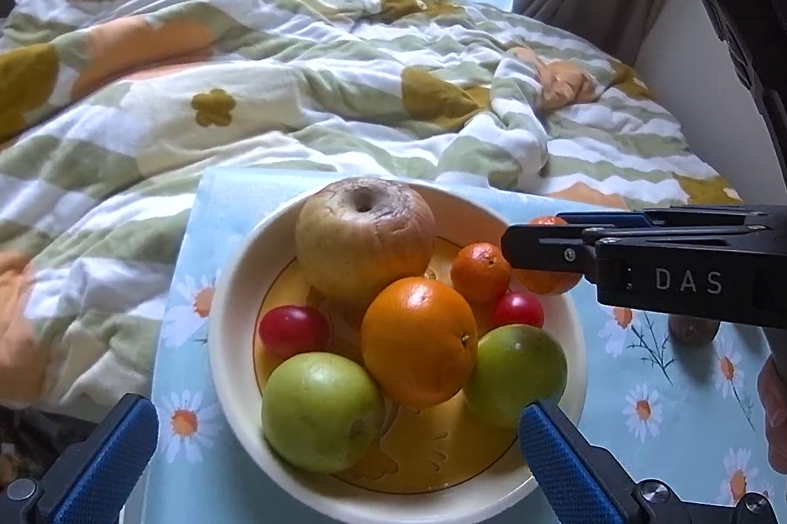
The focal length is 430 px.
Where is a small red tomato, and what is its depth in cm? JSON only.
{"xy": [287, 332], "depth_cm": 20.8}
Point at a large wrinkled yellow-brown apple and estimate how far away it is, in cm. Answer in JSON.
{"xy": [364, 232], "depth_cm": 19.5}
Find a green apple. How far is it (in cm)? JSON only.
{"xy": [322, 404], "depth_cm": 16.3}
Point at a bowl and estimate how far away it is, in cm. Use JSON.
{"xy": [438, 470], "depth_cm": 19.6}
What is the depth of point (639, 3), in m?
0.931
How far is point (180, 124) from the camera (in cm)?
56.2
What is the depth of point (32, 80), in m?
0.510
